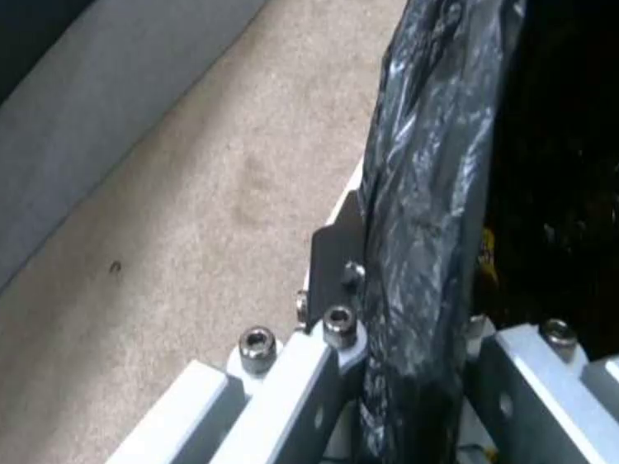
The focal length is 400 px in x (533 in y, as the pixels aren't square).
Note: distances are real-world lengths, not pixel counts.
point (x=106, y=185) distance from point (x=179, y=24): 21.2 cm
point (x=106, y=185) depth (from camera): 61.4 cm
point (x=76, y=341)/point (x=179, y=24) farther from lens: point (x=179, y=24)
depth reading for point (x=98, y=261): 55.5 cm
point (x=210, y=243) camera range: 51.9 cm
lens-to-point (x=114, y=236) distance: 56.7 cm
